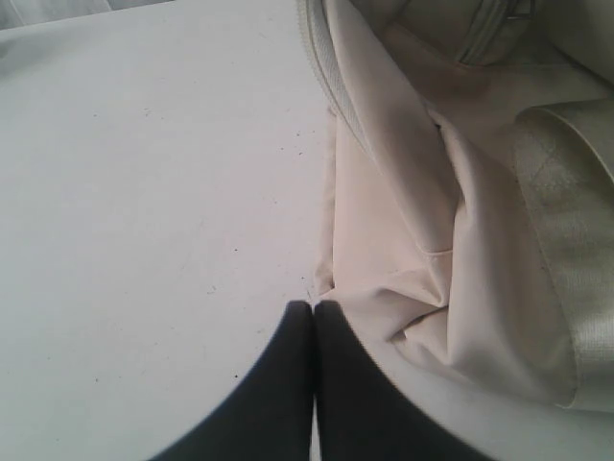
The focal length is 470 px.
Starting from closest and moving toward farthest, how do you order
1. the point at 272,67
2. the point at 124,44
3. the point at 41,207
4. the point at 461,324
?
the point at 461,324 → the point at 41,207 → the point at 272,67 → the point at 124,44

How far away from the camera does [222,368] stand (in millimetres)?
254

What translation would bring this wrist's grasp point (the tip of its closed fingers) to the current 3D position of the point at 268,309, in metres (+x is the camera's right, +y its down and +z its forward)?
(-0.024, 0.027, 0.156)

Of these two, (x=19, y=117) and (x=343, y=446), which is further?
(x=19, y=117)

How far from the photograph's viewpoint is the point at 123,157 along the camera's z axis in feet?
1.386

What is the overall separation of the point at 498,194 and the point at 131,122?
372 millimetres

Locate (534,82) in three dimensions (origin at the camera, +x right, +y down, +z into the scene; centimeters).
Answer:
(10.5, -5.8, 21.9)

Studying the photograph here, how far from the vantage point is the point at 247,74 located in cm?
49.0

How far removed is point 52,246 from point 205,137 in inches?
5.92

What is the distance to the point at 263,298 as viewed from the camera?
0.282 meters

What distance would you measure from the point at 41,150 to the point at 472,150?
16.69 inches

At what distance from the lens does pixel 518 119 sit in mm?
216

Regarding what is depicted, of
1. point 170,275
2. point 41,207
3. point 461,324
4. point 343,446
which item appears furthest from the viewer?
point 41,207

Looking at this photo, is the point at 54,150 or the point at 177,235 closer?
the point at 177,235

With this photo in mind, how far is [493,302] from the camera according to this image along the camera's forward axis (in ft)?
0.581

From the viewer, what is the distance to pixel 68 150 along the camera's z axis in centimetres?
45.0

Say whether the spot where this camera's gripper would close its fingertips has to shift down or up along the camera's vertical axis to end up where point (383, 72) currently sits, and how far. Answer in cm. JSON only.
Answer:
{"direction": "up", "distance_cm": 8.3}

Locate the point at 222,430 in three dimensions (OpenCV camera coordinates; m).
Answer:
(-0.012, 0.031, 0.066)

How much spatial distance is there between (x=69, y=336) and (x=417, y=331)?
0.681 ft

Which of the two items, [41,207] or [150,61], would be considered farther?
[150,61]

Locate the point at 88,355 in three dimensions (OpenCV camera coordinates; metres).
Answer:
(-0.126, 0.085, 0.276)

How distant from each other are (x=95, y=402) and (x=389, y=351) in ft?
0.520

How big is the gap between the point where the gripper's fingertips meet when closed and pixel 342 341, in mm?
27

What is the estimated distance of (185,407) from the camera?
242 mm

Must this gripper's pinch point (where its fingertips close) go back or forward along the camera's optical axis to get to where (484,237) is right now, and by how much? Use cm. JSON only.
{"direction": "forward", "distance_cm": 5.6}

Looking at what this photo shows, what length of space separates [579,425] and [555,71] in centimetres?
15.7

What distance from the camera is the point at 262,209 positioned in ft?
1.112
